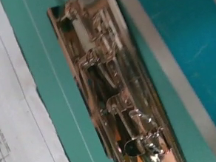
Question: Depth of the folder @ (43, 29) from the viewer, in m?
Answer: Depth: 0.16 m.

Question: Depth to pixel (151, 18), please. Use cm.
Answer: Close to 12 cm.

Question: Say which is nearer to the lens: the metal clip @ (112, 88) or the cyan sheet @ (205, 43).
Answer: I'd say the cyan sheet.

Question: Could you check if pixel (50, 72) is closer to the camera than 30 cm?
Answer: yes

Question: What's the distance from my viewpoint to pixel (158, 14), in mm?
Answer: Close to 120 mm.

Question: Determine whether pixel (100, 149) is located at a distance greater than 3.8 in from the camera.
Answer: yes

